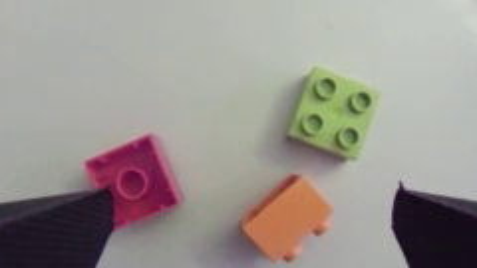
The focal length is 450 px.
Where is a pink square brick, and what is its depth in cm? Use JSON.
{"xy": [132, 175], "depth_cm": 18.0}
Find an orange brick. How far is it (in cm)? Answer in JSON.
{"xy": [287, 217], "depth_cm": 16.7}
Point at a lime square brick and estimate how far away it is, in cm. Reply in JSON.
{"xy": [334, 112], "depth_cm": 18.5}
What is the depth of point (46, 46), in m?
0.208
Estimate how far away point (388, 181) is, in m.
0.200
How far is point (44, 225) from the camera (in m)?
0.080
